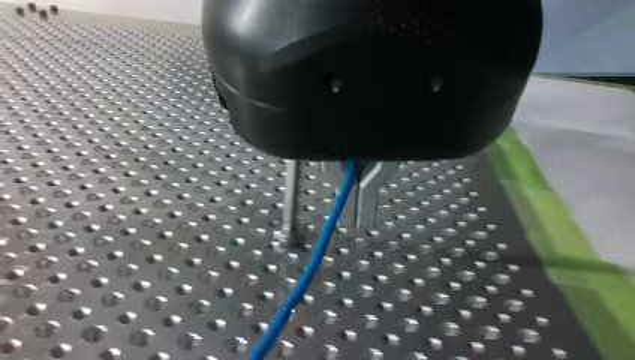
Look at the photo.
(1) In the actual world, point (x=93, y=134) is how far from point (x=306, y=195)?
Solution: 172 millimetres
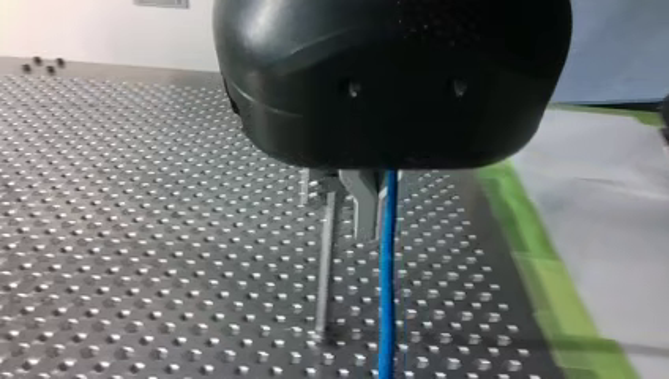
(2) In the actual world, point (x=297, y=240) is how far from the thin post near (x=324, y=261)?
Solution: 115 millimetres
